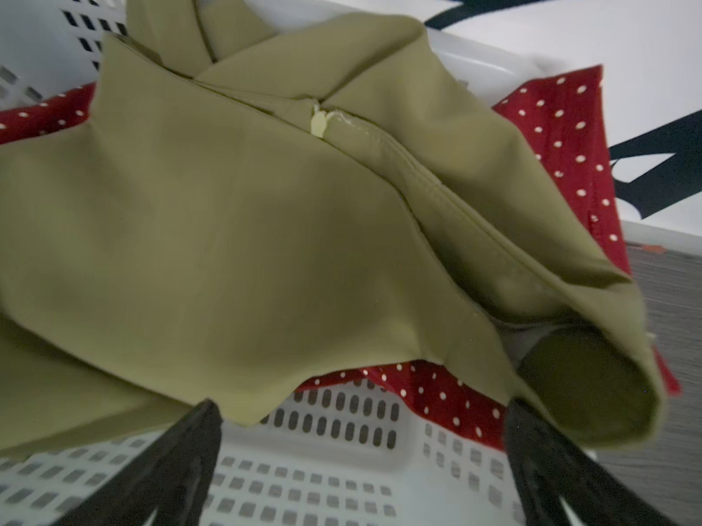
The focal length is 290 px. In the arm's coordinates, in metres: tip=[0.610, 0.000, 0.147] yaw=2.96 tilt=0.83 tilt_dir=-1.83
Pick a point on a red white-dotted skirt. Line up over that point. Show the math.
Red white-dotted skirt: pixel (565, 132)
Where the gripper would land: (339, 397)
Gap right in the picture ≈ 0.106 m
Gap up in the picture ≈ 0.117 m
Picture right, in the arm's axes = (cos(yaw), sin(yaw)) = (cos(2.96), sin(2.96)) = (-0.984, 0.181)
Picture up, in the arm's axes = (-sin(yaw), cos(yaw)) = (-0.181, -0.984)
Move = gap right × picture right + gap up × picture up = 0.106 × (-0.984, 0.181) + 0.117 × (-0.181, -0.984) = (-0.125, -0.096) m
New position = tip + move = (0.610, 0.000) + (-0.125, -0.096) = (0.485, -0.096) m
Length of the move = √((-0.125)² + (-0.096)²) = 0.158 m
Already lined up (within 0.02 m)? 0.158 ≥ 0.02, so no
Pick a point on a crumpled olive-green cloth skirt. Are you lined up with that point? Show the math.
Crumpled olive-green cloth skirt: pixel (208, 237)
Where the gripper would land: (339, 397)
Gap right in the picture ≈ -0.072 m
Gap up in the picture ≈ 0.077 m
Picture right, in the arm's axes = (cos(yaw), sin(yaw)) = (cos(2.96), sin(2.96)) = (-0.984, 0.181)
Picture up, in the arm's axes = (-sin(yaw), cos(yaw)) = (-0.181, -0.984)
Move = gap right × picture right + gap up × picture up = -0.072 × (-0.984, 0.181) + 0.077 × (-0.181, -0.984) = (0.057, -0.089) m
New position = tip + move = (0.610, 0.000) + (0.057, -0.089) = (0.667, -0.089) m
Length of the move = √(0.057² + (-0.089)²) = 0.106 m
Lined up (within 0.02 m)? 0.106 ≥ 0.02, so no
